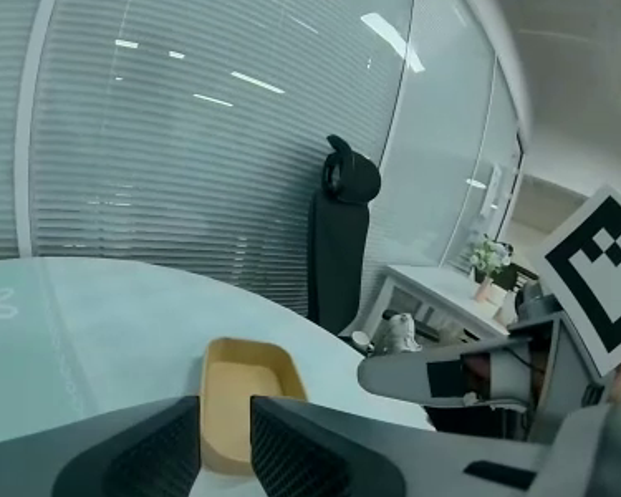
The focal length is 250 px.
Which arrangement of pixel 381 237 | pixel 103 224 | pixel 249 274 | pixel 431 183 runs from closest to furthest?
pixel 103 224
pixel 249 274
pixel 381 237
pixel 431 183

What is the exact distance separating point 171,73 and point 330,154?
19.29 inches

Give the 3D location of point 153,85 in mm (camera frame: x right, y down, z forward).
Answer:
(-322, -381, 435)

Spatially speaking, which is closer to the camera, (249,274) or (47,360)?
(47,360)

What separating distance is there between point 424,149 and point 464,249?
1.386 m

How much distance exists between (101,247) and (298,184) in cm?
60.1

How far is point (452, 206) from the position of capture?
5.396 ft

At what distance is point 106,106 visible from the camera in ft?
1.260

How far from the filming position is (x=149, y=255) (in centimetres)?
55.8

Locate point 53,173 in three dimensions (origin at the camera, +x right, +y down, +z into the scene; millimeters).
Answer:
(-529, -185, 346)

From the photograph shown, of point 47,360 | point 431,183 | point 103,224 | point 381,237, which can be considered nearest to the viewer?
point 47,360

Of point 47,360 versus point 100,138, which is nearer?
point 47,360

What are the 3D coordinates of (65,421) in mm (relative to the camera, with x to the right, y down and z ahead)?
(-221, 167, 127)

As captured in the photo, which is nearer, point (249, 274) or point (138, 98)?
point (138, 98)

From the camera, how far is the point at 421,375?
5.22 inches

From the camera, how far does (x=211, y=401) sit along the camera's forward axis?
0.764ft

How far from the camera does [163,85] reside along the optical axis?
1.473ft

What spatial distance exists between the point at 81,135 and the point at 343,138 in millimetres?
763

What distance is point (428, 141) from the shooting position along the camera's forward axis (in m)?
1.180

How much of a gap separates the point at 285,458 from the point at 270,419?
0.052ft

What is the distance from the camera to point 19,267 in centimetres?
27.4

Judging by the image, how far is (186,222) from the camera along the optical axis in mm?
599

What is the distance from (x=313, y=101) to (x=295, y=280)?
0.612 metres
